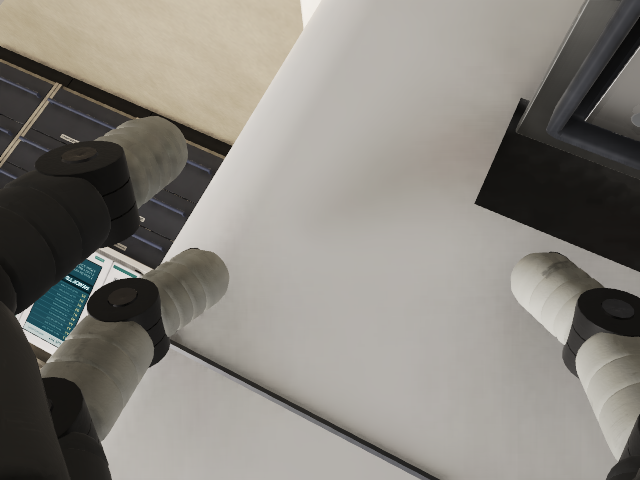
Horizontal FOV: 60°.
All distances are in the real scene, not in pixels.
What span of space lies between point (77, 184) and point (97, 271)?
3.15 meters

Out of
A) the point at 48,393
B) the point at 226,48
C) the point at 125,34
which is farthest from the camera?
the point at 125,34

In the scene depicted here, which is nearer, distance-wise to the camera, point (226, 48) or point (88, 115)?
point (226, 48)

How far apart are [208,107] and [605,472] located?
296.9cm

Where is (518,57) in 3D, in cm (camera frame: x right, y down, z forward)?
(6.9, -6.3, 19.1)

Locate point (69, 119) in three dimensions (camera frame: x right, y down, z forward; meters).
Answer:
(-1.503, -0.723, 3.300)

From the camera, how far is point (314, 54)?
19.9cm

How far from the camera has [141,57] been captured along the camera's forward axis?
9.095ft

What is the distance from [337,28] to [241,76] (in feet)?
7.83

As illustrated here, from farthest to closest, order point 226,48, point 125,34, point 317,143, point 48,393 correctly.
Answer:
point 125,34 > point 226,48 > point 317,143 > point 48,393

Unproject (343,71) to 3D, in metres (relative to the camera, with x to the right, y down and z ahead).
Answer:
(0.008, -0.059, 0.193)

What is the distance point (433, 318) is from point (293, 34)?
200.9cm

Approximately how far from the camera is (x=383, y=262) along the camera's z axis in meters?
0.17

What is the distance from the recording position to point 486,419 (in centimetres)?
15.2

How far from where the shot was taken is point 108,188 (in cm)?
10.2

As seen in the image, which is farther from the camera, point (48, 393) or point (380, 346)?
point (380, 346)

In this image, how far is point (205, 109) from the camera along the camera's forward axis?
9.763 ft

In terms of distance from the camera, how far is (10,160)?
126.96 inches

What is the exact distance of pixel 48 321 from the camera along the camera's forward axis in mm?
3040

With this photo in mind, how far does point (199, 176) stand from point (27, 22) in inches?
49.76

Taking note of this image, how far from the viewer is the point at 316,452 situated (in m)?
0.15

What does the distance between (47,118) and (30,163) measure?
0.31 metres
